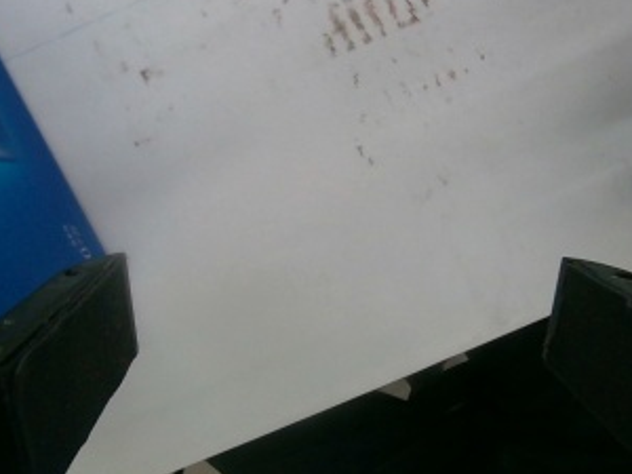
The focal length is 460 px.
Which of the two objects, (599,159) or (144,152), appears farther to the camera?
(599,159)

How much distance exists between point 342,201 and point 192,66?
128 mm

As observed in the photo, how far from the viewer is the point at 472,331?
0.333 m

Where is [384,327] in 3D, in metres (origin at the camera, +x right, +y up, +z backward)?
(0.048, -0.064, -0.325)

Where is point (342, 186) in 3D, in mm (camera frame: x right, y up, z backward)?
(17, 33, -305)

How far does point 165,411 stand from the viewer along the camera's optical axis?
319 mm

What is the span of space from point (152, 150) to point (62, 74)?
0.232ft

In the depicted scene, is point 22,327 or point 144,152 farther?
point 144,152

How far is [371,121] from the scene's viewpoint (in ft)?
0.987

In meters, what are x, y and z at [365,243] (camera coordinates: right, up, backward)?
(0.033, -0.004, -0.313)

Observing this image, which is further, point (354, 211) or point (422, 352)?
point (422, 352)

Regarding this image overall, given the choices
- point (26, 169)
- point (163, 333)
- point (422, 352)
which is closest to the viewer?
point (26, 169)

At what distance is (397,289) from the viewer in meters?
0.321

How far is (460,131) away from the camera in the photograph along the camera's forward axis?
0.308 meters

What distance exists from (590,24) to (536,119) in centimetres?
6.8

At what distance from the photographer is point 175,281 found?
0.304 meters

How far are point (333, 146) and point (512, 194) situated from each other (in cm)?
12.8

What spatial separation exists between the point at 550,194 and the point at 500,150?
0.159 ft

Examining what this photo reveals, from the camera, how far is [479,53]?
30.1 centimetres

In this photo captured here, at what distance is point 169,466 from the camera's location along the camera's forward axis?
12.84 inches

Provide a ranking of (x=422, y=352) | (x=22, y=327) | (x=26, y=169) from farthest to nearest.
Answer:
(x=422, y=352) > (x=26, y=169) > (x=22, y=327)

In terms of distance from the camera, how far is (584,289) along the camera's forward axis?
86mm

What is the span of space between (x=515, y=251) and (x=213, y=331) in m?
0.217
